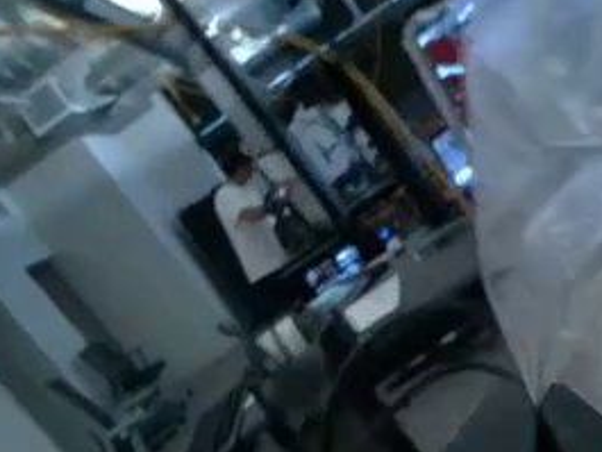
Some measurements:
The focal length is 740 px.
### In terms of distance to the camera, which is greater: point (x=1, y=230) or point (x=262, y=112)?
1) point (x=262, y=112)
2) point (x=1, y=230)
2

### What distance is there between point (x=144, y=448) and point (x=262, y=112)?
1) 2.53 metres
2) 4.22 metres
3) 7.03 metres
4) 1.52 metres
2

### What's the distance to point (x=116, y=266) from the camera position?
1) 21.55 metres
2) 13.68 metres
3) 8.68 metres
4) 5.51 metres
4

### Please compute the straight-line distance between point (x=78, y=448) and point (x=1, y=230).
1) 0.87 metres
2) 0.26 metres
3) 0.48 metres
4) 1.60 metres
4

### I'd like to know the distance between point (x=116, y=266) and point (x=119, y=412).
1) 3.10 metres
2) 1.80 metres
3) 1.04 metres
4) 5.37 metres
3

